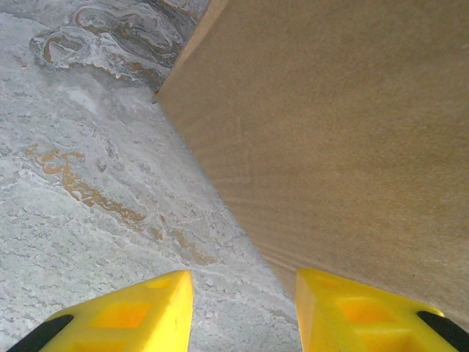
fingertip-to-tape-glossed brown cardboard box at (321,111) displacement (m; use signs: + is right and down and forward): [+0.022, -0.053, +0.012]
